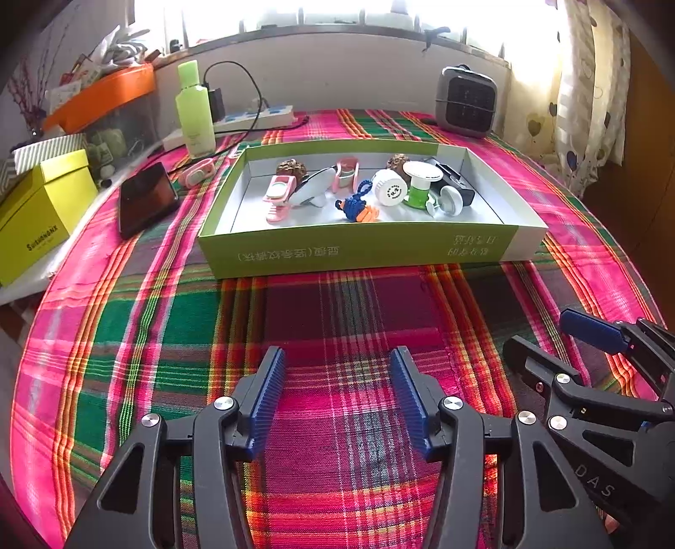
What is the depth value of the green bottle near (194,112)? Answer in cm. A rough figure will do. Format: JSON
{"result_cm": 26}
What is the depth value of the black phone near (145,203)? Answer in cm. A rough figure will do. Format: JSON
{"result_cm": 22}
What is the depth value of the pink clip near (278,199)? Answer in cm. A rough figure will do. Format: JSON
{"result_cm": 18}
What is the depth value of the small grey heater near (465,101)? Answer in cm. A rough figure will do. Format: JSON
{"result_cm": 33}
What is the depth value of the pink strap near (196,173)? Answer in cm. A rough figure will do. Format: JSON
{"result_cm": 24}
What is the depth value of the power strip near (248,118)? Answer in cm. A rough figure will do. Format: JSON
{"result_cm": 36}
